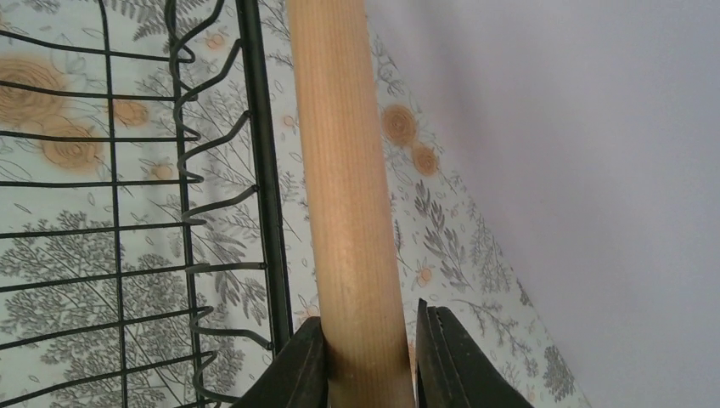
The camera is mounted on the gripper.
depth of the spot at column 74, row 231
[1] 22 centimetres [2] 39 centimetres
[1]
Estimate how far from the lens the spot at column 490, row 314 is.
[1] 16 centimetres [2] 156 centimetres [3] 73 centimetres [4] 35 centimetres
[4]
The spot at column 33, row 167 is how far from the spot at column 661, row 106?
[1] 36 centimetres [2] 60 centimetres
[1]
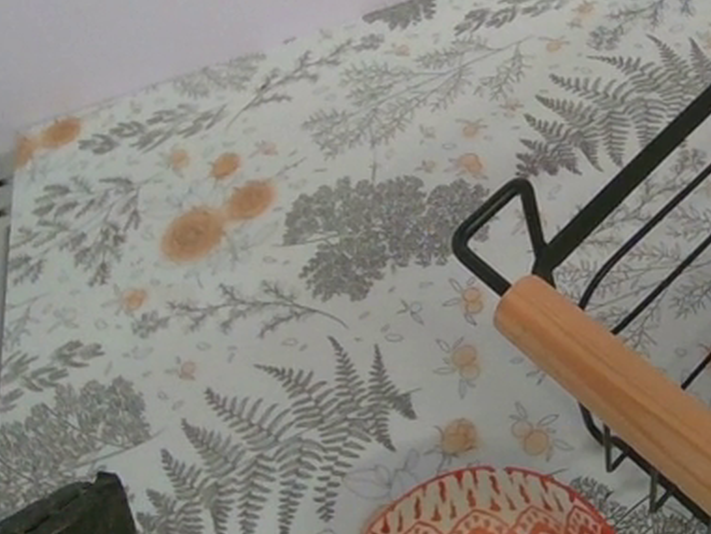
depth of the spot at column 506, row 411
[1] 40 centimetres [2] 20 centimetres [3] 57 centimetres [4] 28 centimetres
[1]
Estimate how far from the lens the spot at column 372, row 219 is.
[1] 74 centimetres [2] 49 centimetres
[2]
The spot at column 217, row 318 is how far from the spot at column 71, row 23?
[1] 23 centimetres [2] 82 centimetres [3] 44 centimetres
[1]
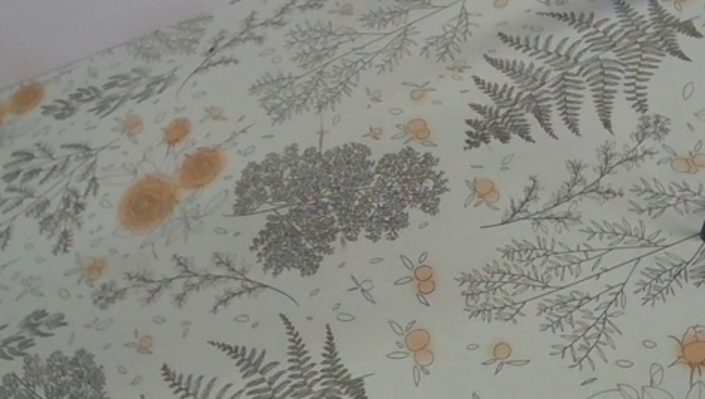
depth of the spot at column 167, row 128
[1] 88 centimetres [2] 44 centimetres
[2]
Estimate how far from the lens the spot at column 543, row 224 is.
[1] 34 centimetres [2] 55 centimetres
[1]
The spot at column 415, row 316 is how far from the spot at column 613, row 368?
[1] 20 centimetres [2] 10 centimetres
[2]
